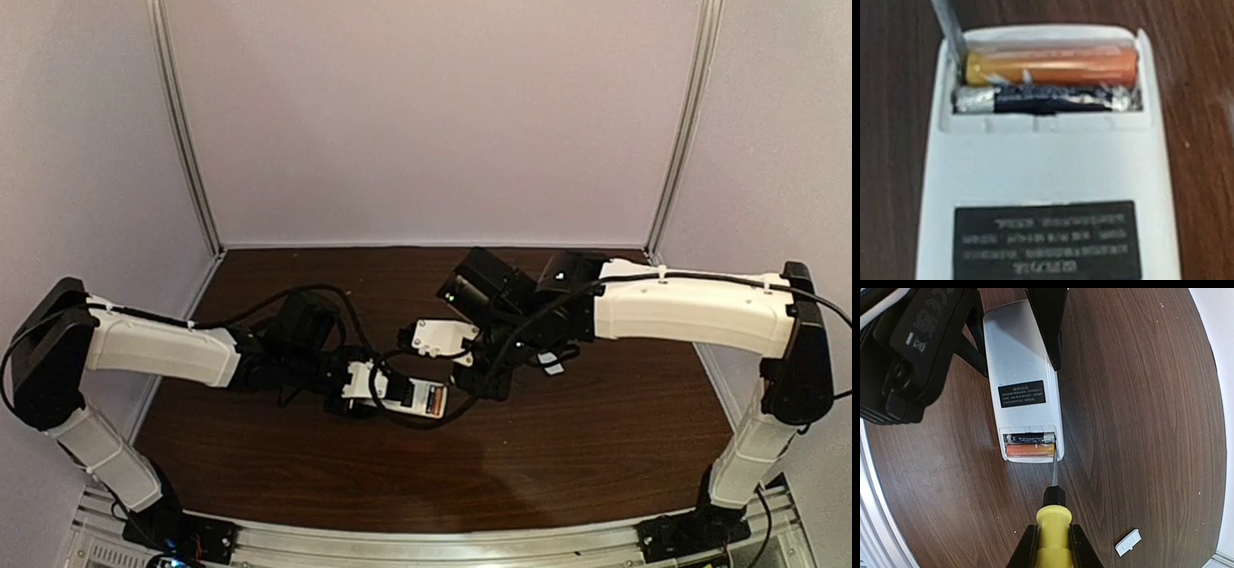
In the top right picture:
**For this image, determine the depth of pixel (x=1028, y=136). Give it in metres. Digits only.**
0.105

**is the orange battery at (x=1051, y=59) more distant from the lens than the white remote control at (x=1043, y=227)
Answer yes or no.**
Yes

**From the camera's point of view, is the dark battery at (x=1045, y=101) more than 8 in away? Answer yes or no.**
No

